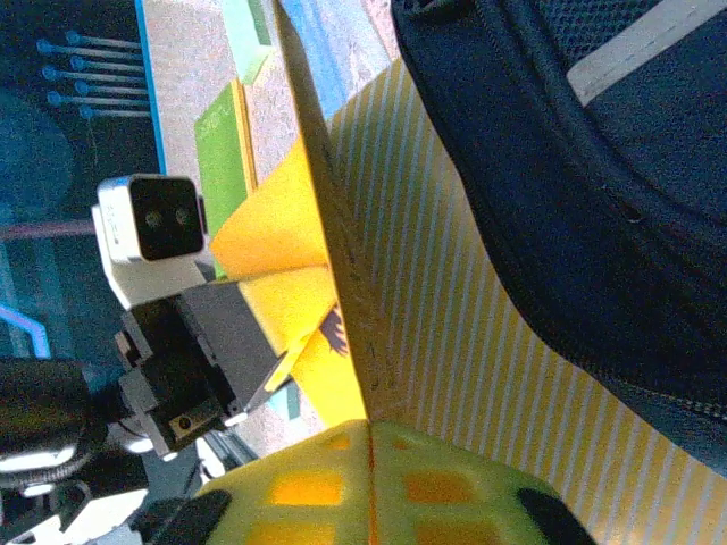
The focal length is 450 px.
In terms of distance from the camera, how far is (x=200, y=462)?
1.958 ft

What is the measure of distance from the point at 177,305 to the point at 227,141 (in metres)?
0.28

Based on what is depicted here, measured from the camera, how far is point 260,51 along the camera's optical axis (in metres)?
0.35

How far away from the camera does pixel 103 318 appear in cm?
74.2

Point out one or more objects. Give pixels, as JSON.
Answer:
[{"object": "cover", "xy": [454, 307]}, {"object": "backpack", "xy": [591, 170]}]

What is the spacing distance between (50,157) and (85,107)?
0.10 m

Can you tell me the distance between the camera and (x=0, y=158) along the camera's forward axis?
646 millimetres

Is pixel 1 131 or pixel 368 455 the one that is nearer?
pixel 368 455

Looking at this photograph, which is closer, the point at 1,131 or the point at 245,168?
the point at 245,168

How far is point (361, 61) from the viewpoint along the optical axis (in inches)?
10.10

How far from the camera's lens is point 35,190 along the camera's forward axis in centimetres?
67.4

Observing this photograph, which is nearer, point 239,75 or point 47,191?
point 239,75

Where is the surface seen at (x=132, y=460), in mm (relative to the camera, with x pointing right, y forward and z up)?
(-146, 276, -115)

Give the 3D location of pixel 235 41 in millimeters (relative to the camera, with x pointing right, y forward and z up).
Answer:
(-111, 379, 203)

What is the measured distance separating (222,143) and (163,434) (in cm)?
33.9

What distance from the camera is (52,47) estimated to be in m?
0.67

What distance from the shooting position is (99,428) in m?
0.24

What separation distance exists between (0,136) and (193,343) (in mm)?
675
